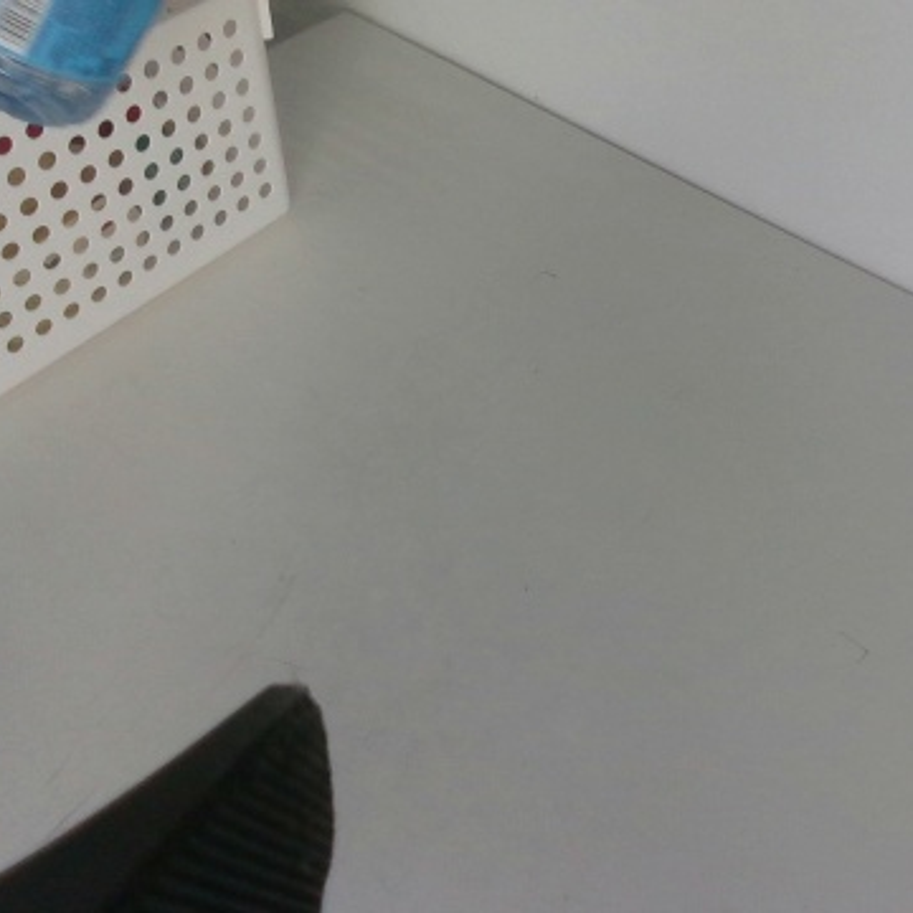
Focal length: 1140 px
Give the distance from the end effector fingertips to the bottle at <31, 54>.
[1] 528 millimeters
[2] 266 millimeters
[3] 189 millimeters
[4] 374 millimeters
4

